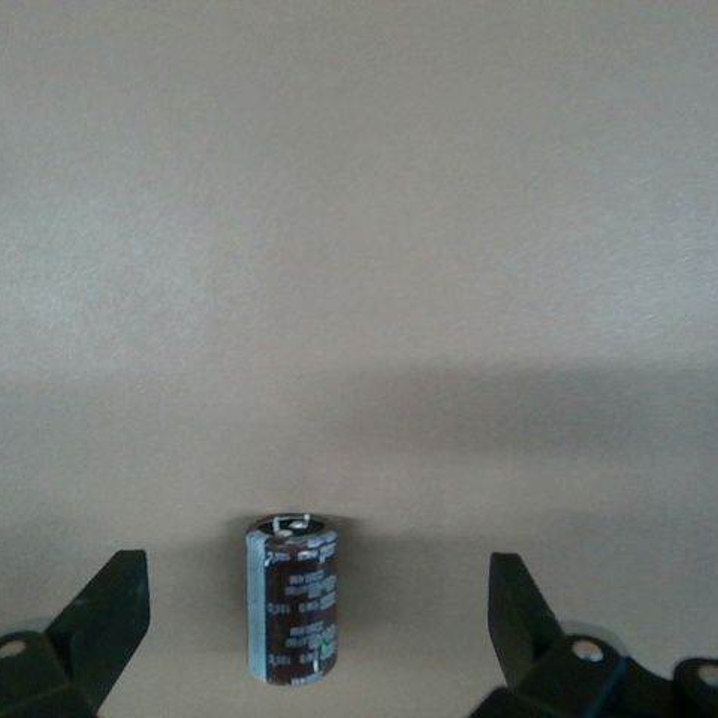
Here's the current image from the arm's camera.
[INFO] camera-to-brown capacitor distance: 17.7 cm
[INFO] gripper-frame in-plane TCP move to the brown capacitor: left: 0.9 cm, down: 1.1 cm
